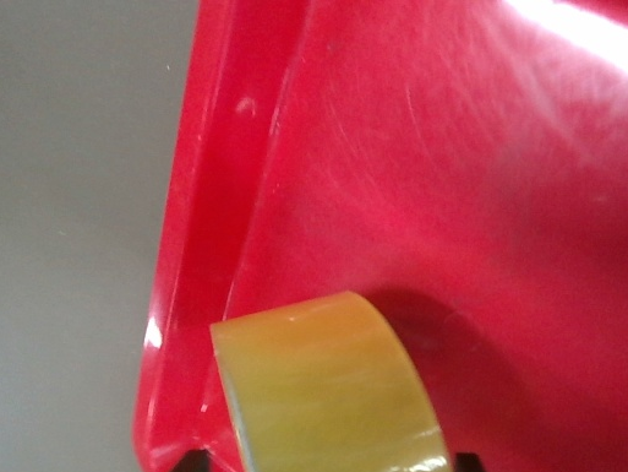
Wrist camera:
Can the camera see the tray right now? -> Yes
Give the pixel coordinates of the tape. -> (340,417)
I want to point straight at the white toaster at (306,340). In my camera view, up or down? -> This photo doesn't show any white toaster.
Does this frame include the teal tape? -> No
